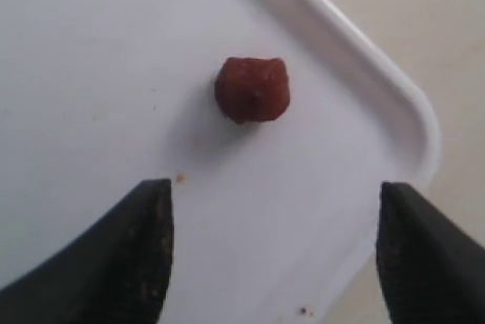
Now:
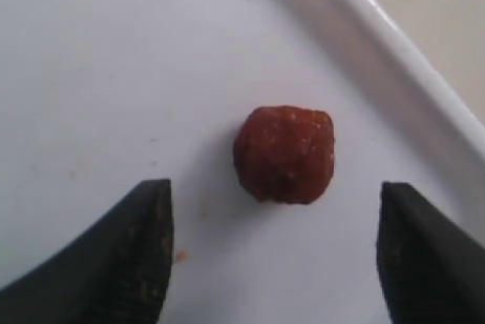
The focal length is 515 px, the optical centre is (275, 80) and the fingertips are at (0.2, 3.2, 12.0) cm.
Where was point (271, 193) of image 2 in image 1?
[245, 112]
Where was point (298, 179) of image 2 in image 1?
[264, 100]
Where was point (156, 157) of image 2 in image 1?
[156, 103]
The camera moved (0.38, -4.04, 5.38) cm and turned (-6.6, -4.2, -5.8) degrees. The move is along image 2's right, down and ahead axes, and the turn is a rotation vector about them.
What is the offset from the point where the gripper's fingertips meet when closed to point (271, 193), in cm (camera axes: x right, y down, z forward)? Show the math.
Same point in image 1: (245, 112)
Lens distortion: small
Corrected for the turn = (245, 112) rotated by (6.6, 4.2, 5.8) degrees = (283, 51)
Shift in y = 51 − 193 = -142 px
Pixels from centre = 51 − 80 = -29 px
Depth = (focal length × move down − pixels from centre × move ahead) / shift = (515 × (-4.04) − (-29) × 5.38) / (-142) = (-2080.6 − (-156.02)) / (-142) = -1924.58 / (-142) = 13.6 cm
Right of the camera = (x − centre x) × depth / focal length = (271 − 275) × 13.6 / 515 = -0.1 cm
Down from the camera = (y − centre y) × depth / focal length = (193 − 80) × 13.6 / 515 = 3.0 cm
Offset = (right, down, depth) − fingertips = (-0.1, 3.0, 13.6) − (0.2, 3.2, 12.0) = (-0.3, -0.2, 1.6) cm
If I closed now, would that point be between the fingertips? no
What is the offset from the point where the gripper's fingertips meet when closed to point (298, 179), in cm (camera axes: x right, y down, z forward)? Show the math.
Same point in image 1: (264, 100)
Lens distortion: small
Corrected for the turn = (264, 100) rotated by (6.6, 4.2, 5.8) degrees = (303, 41)
Shift in y = 41 − 179 = -138 px
Pixels from centre = 41 − 80 = -39 px
Depth = (focal length × move down − pixels from centre × move ahead) / shift = (515 × (-4.04) − (-39) × 5.38) / (-138) = (-2080.6 − (-209.82)) / (-138) = -1870.78 / (-138) = 13.6 cm
Right of the camera = (x − centre x) × depth / focal length = (298 − 275) × 13.6 / 515 = 0.6 cm
Down from the camera = (y − centre y) × depth / focal length = (179 − 80) × 13.6 / 515 = 2.6 cm
Offset = (right, down, depth) − fingertips = (0.6, 2.6, 13.6) − (0.2, 3.2, 12.0) = (0.4, -0.6, 1.6) cm
If I closed now, would that point be between the fingertips? no
